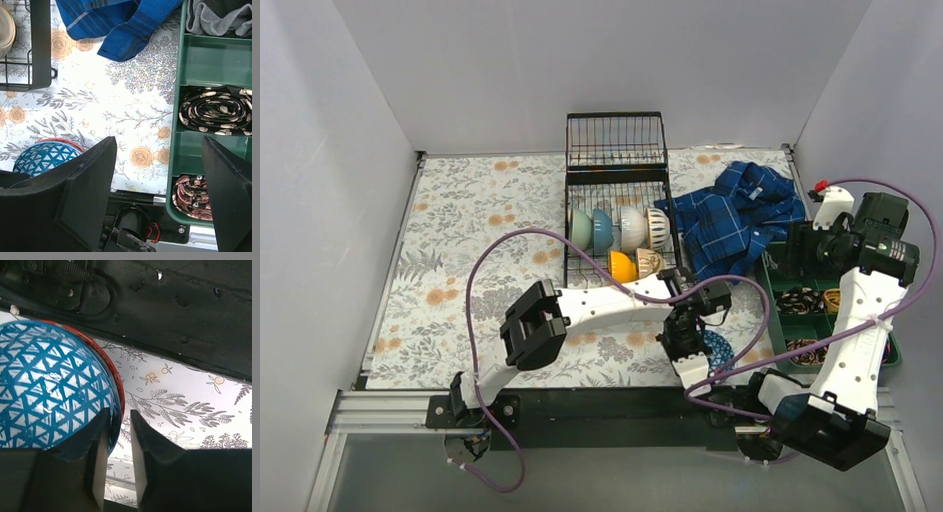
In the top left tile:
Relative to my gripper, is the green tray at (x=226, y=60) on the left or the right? Right.
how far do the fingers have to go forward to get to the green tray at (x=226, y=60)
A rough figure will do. About 20cm.
